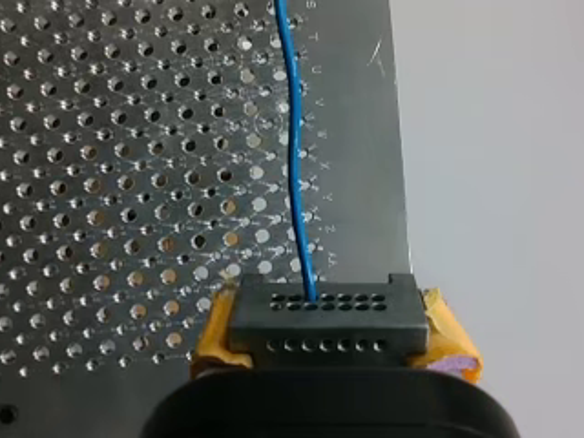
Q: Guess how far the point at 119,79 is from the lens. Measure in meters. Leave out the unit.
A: 0.345
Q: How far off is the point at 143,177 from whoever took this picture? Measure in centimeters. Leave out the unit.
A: 34.4
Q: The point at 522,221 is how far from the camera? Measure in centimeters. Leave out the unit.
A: 36.3
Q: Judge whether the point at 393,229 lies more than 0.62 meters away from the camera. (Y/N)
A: N
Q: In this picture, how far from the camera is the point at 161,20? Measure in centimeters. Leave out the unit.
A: 34.6
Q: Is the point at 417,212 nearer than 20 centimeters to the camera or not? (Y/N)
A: N
